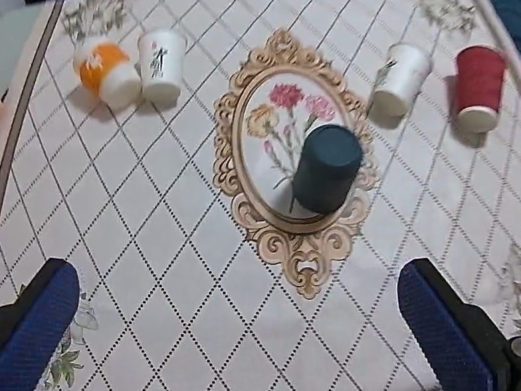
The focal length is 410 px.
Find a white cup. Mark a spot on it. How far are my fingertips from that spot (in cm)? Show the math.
Where the fingertips would meet: at (235, 248), depth ~ 13.1 cm
White cup: at (161, 63), depth ~ 53.0 cm
Forward = object depth - fingertip depth = 53.0 - 13.1 = 39.9 cm
Right of the fingertips ~ -9.9 cm
Down from the fingertips ~ -13.9 cm
Distance = sqrt(forward**2 + right**2 + down**2) = sqrt(39.9**2 + (-9.9)**2 + (-13.9)**2) = 43.4 cm
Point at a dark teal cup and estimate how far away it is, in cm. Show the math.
Pixel: (325, 168)
Edge pixels: (300, 158), (355, 178)
Span in pixels = sqrt((355 - 300)**2 + (178 - 158)**2) = 59 px
Physical span ~ 6.2 cm
Depth = focal length * physical span / span in pixels = 410 * 6.2 / 59 = 43.1 cm
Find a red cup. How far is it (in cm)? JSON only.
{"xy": [478, 90], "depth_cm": 49.5}
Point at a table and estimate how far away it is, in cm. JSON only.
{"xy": [167, 324], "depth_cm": 41.0}
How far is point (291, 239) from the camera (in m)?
0.459
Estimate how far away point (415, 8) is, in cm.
66.2
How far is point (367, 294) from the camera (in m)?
0.420
